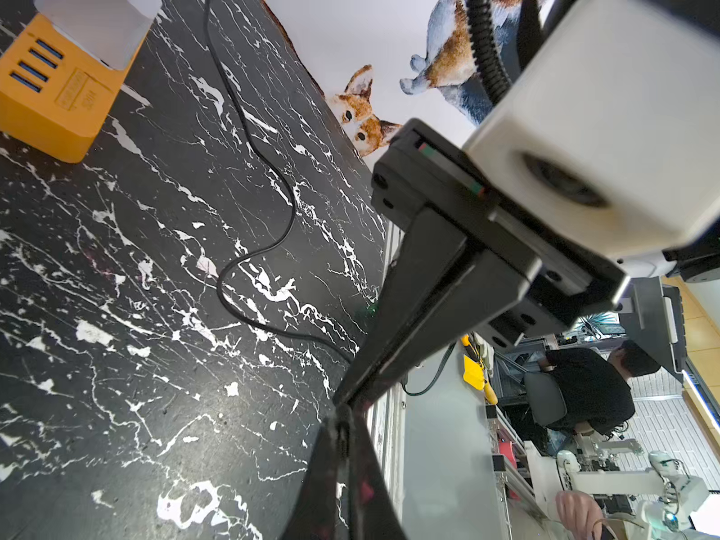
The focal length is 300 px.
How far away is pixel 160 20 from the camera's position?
0.944 feet

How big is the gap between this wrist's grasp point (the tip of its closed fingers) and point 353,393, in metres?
0.016

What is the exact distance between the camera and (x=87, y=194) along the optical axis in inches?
7.67

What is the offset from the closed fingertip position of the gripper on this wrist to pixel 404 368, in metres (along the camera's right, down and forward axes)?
(0.020, -0.016, 0.013)

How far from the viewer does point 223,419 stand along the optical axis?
23.2cm

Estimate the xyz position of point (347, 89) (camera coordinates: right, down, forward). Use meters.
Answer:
(-0.027, -0.330, 0.581)

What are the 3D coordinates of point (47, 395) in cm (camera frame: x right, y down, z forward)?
(-16.8, 6.3, 15.5)

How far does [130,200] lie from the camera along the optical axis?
0.217 m

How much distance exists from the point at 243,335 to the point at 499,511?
2.379ft

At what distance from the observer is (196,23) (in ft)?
1.086

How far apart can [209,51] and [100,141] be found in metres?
0.192

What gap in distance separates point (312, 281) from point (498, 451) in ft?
2.382

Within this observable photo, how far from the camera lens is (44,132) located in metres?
0.170

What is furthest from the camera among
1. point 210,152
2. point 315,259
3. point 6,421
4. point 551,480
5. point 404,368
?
point 551,480

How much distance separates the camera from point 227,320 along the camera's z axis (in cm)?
25.7

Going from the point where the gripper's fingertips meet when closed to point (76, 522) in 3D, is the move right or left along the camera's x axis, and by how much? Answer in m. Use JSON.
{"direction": "left", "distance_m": 0.143}

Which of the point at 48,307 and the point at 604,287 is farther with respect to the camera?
the point at 48,307

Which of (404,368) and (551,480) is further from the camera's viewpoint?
(551,480)

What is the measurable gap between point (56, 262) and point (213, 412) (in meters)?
0.139

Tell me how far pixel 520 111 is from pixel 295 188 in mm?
378

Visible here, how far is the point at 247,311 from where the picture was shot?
278mm

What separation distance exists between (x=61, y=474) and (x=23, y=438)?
26 mm

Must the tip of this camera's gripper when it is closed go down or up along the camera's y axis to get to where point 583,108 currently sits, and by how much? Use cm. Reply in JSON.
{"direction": "up", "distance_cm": 6.8}

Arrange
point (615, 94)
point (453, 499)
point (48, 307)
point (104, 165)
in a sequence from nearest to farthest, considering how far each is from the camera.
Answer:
point (615, 94)
point (48, 307)
point (104, 165)
point (453, 499)

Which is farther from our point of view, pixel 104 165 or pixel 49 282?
pixel 104 165

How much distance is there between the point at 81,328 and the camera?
174mm

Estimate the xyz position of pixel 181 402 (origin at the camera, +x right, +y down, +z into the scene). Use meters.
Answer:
(-0.127, 0.088, 0.209)
